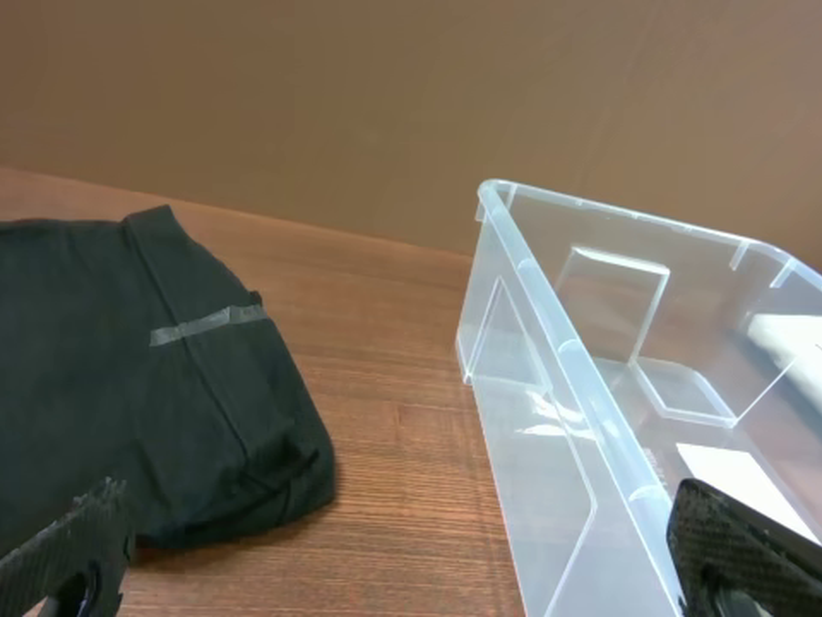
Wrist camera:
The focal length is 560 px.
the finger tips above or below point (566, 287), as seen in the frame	below
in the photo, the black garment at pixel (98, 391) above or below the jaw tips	above
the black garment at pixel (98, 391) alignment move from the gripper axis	left 155 millimeters, then down 87 millimeters
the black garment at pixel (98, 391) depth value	279 millimeters
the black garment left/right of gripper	left
